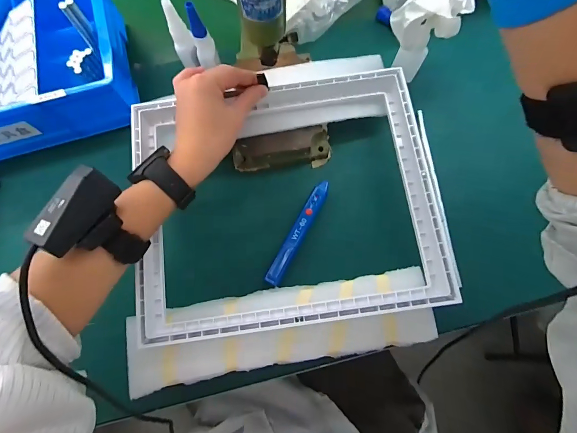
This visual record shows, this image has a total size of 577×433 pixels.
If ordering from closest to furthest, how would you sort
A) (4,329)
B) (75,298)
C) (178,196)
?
(4,329) → (75,298) → (178,196)

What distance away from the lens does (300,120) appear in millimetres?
397

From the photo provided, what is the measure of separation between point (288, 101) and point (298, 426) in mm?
448

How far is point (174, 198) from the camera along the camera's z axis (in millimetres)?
316

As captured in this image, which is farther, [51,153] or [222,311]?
[51,153]

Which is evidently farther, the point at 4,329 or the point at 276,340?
the point at 276,340

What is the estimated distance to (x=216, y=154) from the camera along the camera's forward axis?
1.101 ft

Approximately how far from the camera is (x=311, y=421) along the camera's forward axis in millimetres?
461

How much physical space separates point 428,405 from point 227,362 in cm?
44.0

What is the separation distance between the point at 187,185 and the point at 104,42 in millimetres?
214

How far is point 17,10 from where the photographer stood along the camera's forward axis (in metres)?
0.404

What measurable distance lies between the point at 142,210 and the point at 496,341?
2.074ft

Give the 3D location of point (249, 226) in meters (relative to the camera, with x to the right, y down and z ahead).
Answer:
(-0.049, 0.013, 0.411)

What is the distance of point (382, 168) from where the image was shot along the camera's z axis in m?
0.433

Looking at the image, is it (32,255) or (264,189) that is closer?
(32,255)

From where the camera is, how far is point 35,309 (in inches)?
9.43

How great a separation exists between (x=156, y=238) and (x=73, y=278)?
10.9 centimetres

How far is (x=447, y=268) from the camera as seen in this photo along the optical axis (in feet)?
1.080

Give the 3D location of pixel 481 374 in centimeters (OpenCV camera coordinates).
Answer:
(36.7, 30.1, 61.2)

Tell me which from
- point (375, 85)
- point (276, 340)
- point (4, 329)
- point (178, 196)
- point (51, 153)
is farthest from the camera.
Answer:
point (51, 153)

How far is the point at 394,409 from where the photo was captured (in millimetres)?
507

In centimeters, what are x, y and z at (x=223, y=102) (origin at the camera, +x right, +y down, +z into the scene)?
(-6.7, -11.8, 33.1)

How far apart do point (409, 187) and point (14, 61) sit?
20.12 inches
